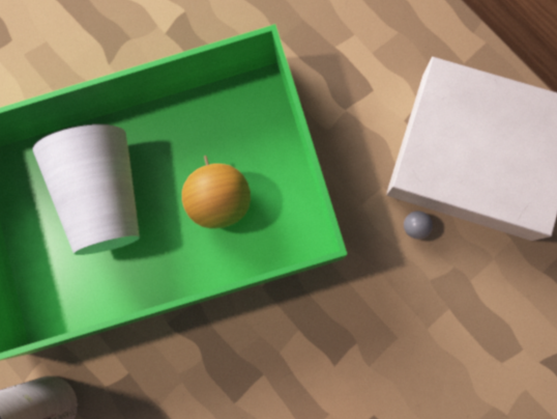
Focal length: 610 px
* **distance from the ball @ (x=417, y=225) to the point at (x=277, y=90):** 18.1 centimetres
* **the ball @ (x=417, y=225) z distance from camera:** 52.5 centimetres
* **distance from the box @ (x=488, y=149) to the cup @ (x=90, y=186):** 33.1 centimetres
* **distance the point at (x=90, y=257) to the point at (x=257, y=224):** 15.7 centimetres
